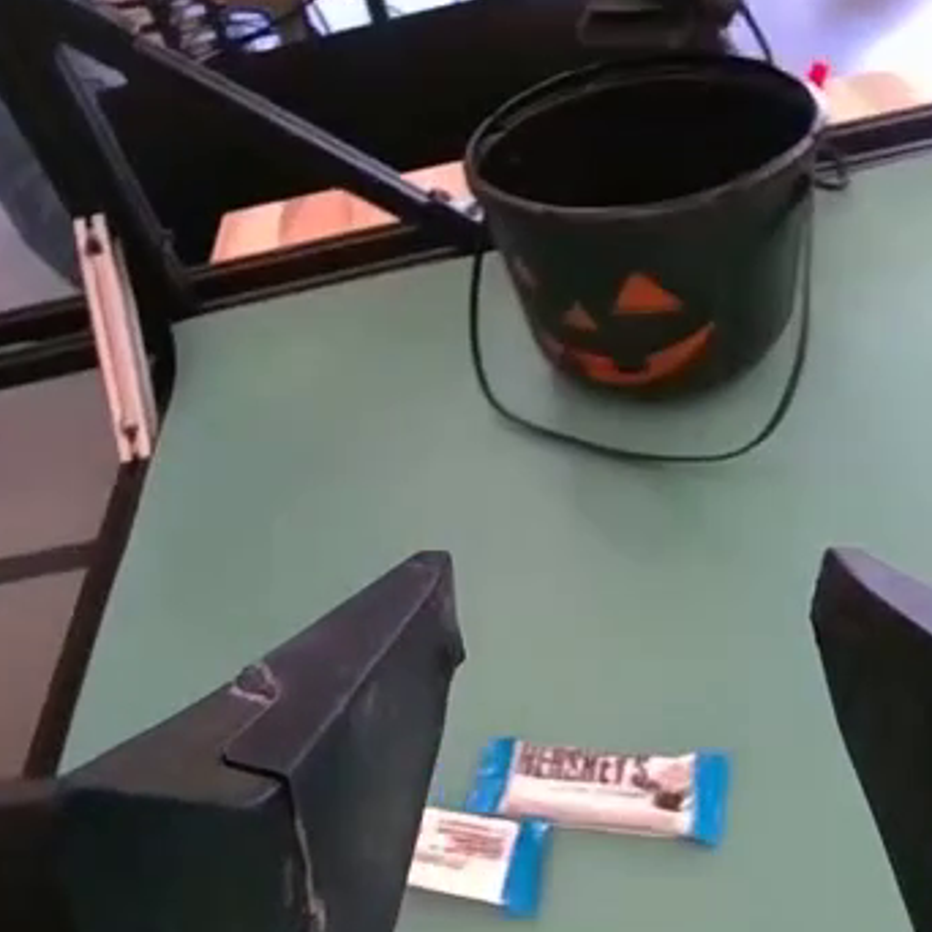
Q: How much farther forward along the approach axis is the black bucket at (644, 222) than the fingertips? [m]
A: Close to 0.297 m.
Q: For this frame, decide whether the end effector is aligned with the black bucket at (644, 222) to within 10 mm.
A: no
